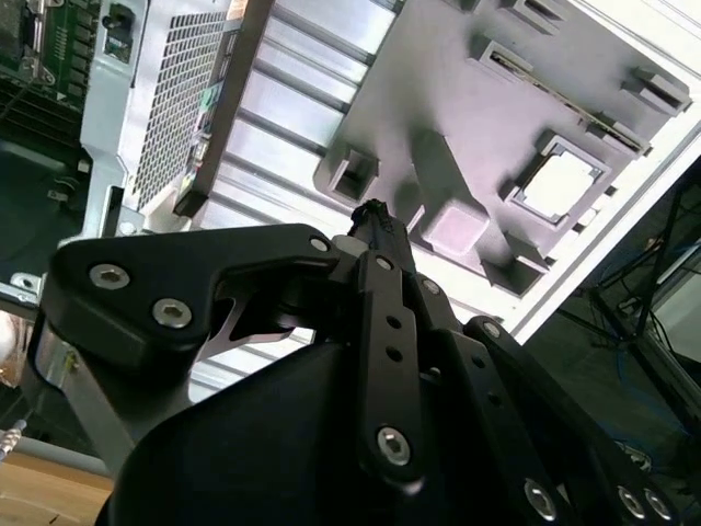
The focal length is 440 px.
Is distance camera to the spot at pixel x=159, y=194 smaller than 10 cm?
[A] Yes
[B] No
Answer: [B]
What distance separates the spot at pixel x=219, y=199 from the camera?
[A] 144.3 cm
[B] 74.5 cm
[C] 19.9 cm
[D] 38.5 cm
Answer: [D]
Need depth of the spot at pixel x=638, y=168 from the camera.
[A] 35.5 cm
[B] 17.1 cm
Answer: [A]
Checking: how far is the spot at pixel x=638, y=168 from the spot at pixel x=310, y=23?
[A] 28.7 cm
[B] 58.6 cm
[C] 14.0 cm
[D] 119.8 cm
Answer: [A]
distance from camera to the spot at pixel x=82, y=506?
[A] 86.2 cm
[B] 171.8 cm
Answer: [A]
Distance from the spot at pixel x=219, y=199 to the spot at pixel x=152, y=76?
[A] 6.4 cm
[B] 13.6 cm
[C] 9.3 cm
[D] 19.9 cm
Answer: [D]
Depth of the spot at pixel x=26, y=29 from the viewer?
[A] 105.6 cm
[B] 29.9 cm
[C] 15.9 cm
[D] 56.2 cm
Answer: [B]
